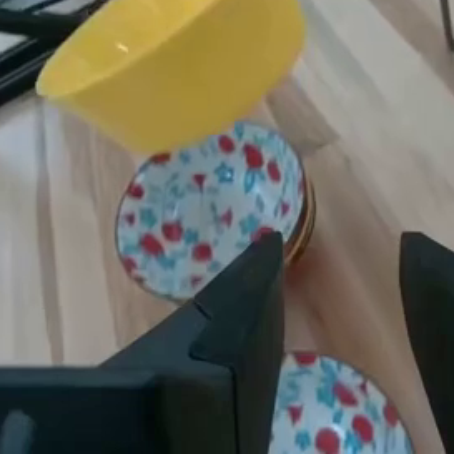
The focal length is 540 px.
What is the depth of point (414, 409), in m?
0.30
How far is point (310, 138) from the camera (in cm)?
44.1
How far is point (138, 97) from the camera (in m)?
0.18
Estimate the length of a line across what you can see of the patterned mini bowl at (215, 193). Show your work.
True size ≈ 11.9 cm
Opposite edges: (120, 257), (294, 153)
Size in the image = √((294 - 120)² + (257 - 153)²) = 203 px
